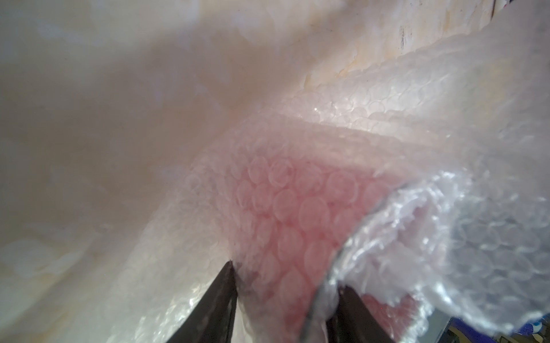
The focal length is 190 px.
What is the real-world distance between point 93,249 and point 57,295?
2.4 cm

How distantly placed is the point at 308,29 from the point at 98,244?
0.544ft

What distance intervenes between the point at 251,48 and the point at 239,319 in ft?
0.441

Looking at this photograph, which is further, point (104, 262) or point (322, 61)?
point (322, 61)

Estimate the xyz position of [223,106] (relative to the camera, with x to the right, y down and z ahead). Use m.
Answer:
(-0.030, -0.032, 0.110)

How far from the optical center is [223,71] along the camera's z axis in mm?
106

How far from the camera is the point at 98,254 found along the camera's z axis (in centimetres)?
9.5

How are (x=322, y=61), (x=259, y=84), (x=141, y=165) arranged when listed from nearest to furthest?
(x=141, y=165)
(x=259, y=84)
(x=322, y=61)

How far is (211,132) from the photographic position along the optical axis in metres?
0.109

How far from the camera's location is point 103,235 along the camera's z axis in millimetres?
94

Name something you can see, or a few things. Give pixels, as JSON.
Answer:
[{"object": "red mug", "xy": [297, 201]}]

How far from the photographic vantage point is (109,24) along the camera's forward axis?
0.079 m

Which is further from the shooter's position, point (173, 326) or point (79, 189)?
point (173, 326)

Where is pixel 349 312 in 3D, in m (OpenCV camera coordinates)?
(0.024, 0.046, 0.064)

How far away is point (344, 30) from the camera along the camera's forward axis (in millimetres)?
143

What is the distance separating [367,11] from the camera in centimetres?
15.1

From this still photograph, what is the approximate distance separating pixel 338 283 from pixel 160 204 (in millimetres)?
94

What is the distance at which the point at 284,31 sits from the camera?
119 mm
